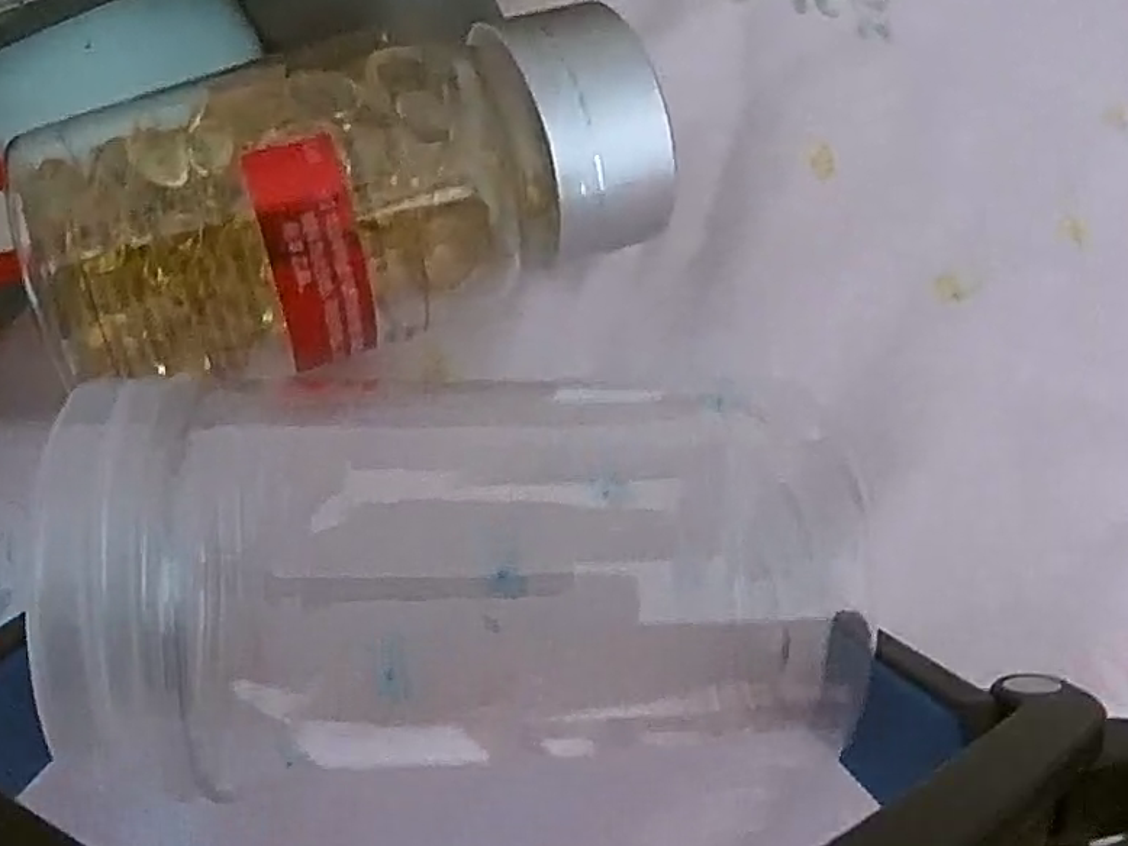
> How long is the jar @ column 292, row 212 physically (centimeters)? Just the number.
9.1
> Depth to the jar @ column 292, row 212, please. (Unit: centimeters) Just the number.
13.6
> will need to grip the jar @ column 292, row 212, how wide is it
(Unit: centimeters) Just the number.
4.3
